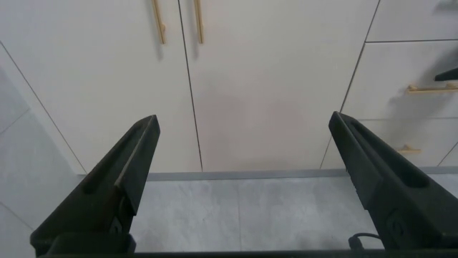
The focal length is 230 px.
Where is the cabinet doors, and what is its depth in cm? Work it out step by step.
Location: (272, 85)
Edge pixels: (192, 85), (347, 85)
Size in the image = 347 - 192 = 155 px
Real size ≈ 38.4 cm
Depth = focal length * real size / size in the image = 230 * 38.4 / 155 = 57.0 cm
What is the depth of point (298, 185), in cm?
84.5
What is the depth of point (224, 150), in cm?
71.0
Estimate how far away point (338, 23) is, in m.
0.479
